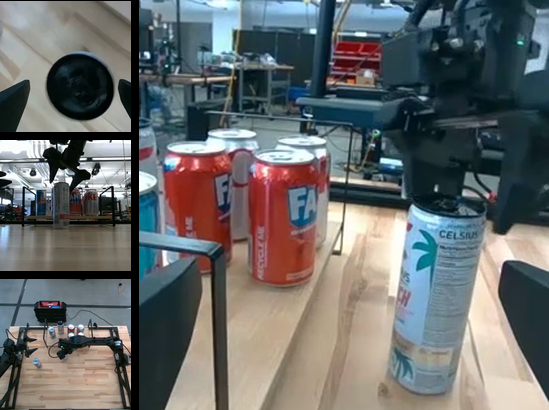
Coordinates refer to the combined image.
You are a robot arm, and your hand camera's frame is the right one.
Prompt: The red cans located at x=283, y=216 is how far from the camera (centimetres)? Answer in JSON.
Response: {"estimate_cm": 36.9}

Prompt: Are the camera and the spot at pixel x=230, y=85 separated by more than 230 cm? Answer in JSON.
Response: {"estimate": true}

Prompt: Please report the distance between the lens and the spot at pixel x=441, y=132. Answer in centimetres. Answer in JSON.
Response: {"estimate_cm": 34.5}

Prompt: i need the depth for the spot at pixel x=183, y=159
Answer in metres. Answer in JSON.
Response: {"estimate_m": 0.374}

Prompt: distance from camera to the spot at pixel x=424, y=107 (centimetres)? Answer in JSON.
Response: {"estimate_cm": 33.0}

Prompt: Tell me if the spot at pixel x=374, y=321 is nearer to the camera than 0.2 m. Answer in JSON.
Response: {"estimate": false}

